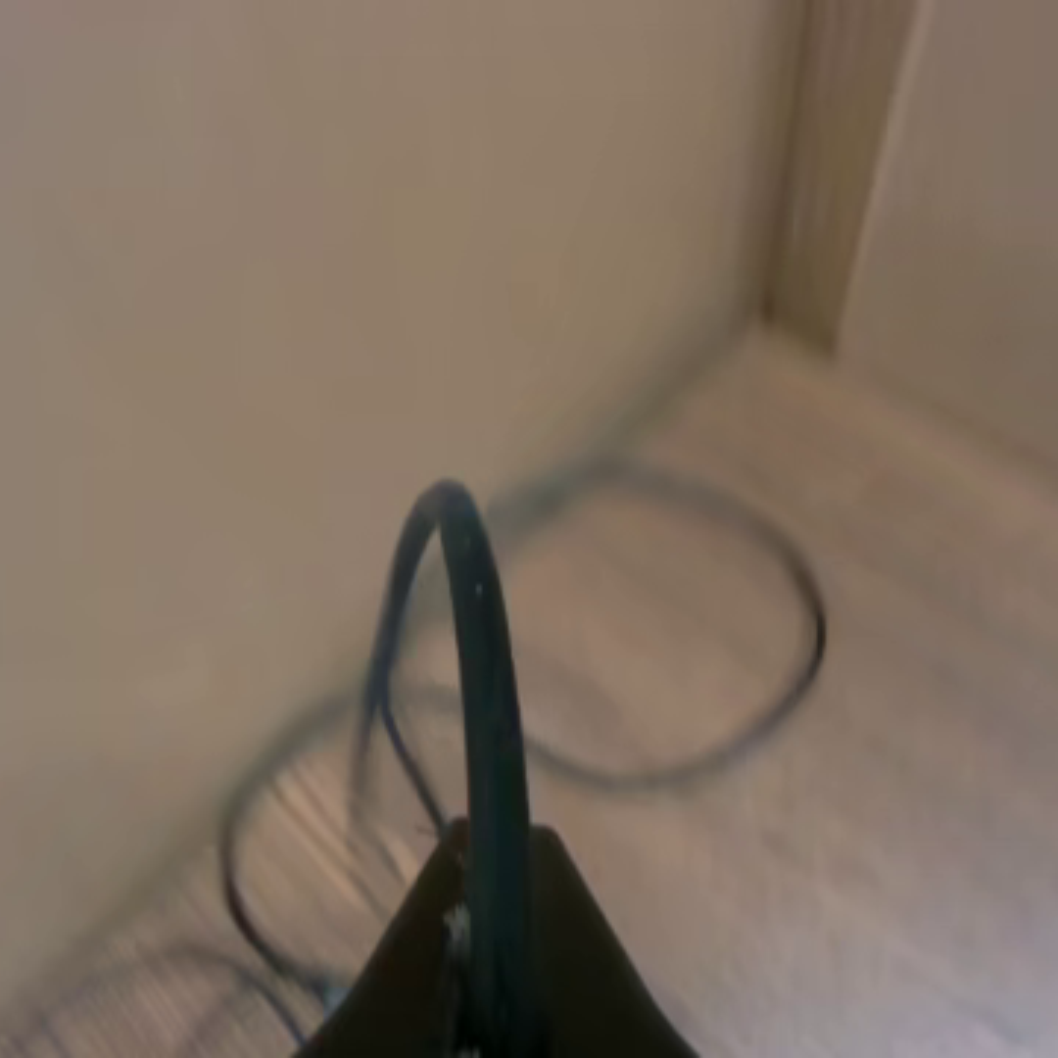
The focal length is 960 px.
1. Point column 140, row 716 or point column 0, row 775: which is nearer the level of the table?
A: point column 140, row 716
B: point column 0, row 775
A
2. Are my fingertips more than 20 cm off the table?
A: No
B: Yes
B
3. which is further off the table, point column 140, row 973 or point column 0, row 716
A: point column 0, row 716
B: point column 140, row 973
A
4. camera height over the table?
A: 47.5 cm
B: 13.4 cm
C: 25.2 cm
A
